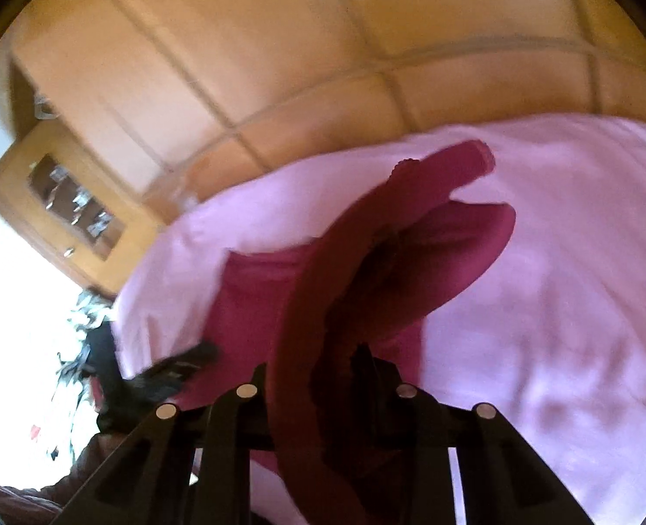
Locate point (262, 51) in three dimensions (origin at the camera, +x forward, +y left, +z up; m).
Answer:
(0.379, 0.109, 0.394)

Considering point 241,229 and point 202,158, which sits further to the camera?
point 202,158

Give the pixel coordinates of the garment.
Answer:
[453,245]

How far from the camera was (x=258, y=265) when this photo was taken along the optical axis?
0.39 m

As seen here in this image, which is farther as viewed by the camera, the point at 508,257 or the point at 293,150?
the point at 293,150

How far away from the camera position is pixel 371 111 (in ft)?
1.47

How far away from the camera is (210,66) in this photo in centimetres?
42.3

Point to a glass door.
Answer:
[70,202]

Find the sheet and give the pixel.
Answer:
[562,289]

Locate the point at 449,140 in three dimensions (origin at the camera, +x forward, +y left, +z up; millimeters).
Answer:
(355, -193, 191)

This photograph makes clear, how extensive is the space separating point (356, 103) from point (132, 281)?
35.16 inches

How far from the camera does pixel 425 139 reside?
384mm

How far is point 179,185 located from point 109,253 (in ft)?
4.94

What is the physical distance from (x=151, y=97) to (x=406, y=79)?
630 millimetres

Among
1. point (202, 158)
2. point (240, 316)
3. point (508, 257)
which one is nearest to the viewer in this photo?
point (508, 257)

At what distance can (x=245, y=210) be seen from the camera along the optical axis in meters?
0.58

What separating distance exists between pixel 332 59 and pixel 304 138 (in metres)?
0.21

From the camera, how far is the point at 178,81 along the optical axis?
0.47 meters

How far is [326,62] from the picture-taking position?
38.1cm

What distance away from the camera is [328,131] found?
0.52 metres
